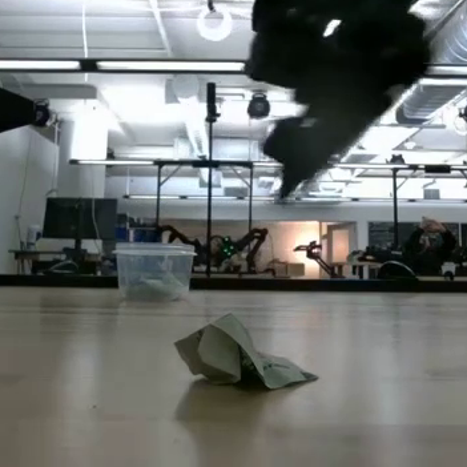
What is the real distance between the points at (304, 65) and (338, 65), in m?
0.064
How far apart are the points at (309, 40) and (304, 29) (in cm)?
1.7
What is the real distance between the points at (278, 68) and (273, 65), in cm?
0.5
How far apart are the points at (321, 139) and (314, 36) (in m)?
0.097
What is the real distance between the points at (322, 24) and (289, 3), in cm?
7.8
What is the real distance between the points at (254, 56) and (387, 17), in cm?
11.0
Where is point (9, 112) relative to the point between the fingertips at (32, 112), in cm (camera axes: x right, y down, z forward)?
-1.0, 0.7, -2.5
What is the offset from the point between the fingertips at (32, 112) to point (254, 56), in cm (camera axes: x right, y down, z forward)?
21.9, -2.3, -8.5
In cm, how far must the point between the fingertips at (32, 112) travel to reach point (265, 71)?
24.0
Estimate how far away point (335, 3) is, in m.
0.390
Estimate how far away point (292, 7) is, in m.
0.330
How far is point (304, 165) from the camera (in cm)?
30.2
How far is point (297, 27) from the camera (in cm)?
32.9
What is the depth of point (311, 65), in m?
0.356
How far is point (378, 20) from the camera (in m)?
0.275
